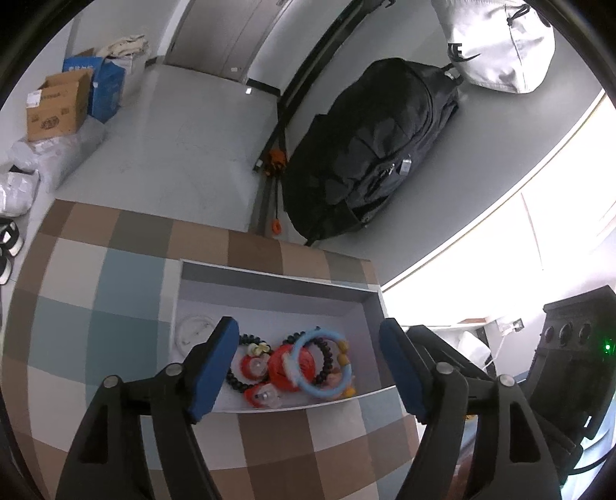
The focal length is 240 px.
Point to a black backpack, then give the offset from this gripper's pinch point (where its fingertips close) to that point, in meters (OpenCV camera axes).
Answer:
(377, 150), offset (0.117, -0.220, 0.219)

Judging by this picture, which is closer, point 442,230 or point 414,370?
point 414,370

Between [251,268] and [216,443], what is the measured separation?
172 mm

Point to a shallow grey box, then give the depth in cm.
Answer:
(277,287), 18.9 cm

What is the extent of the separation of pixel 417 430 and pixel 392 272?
11.62 inches

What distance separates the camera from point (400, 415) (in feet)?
0.738

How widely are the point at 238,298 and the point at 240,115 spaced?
154.7cm

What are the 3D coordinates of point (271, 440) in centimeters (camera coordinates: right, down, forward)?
(-3.0, 14.7, 15.5)

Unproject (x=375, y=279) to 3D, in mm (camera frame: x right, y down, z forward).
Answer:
(101, 26, 340)

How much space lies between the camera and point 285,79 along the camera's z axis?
1737 mm

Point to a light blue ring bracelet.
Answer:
(322, 364)

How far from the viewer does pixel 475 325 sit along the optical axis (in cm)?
123.9

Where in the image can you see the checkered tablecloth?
(96, 308)

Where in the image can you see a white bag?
(501, 42)

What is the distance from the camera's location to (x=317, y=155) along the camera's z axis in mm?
446

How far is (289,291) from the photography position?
199mm

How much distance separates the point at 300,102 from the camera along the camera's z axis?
1.074m

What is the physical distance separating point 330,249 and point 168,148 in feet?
2.819

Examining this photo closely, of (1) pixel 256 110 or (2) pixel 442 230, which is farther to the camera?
(1) pixel 256 110

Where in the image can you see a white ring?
[193, 331]

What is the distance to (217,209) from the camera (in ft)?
2.674

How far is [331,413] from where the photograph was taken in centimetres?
19.4

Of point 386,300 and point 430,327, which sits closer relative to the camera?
point 386,300
